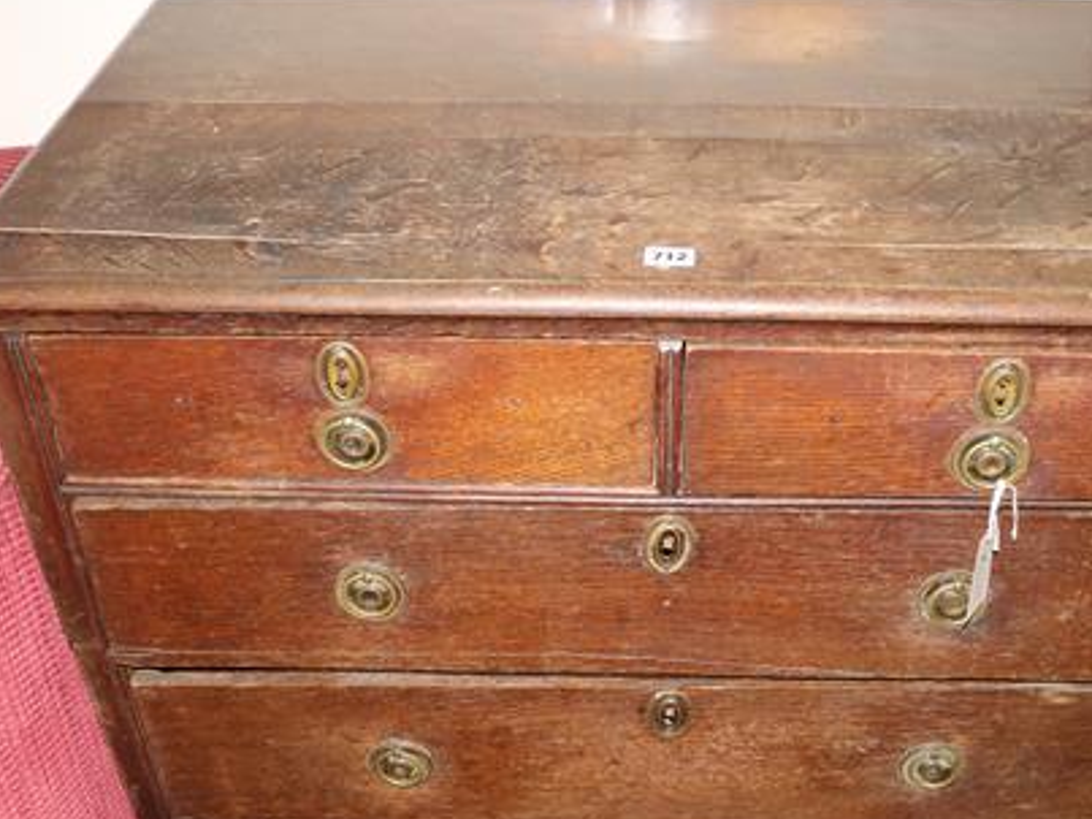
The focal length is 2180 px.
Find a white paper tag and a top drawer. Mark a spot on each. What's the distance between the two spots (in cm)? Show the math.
White paper tag: at (990, 546), depth ~ 150.5 cm
Top drawer: at (1020, 418), depth ~ 146.0 cm
Difference across the image ~ 8.7 cm
Depth difference = 150.5 - 146.0 = 4.5 cm
Straight-line distance = sqrt(difference across the image**2 + depth difference**2) = sqrt(8.7**2 + 4.5**2) = 9.8 cm
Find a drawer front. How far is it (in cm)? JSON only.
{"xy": [654, 614], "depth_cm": 156.7}
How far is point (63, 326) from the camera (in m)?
1.417
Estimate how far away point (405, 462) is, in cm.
148.3
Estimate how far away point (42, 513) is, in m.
1.503
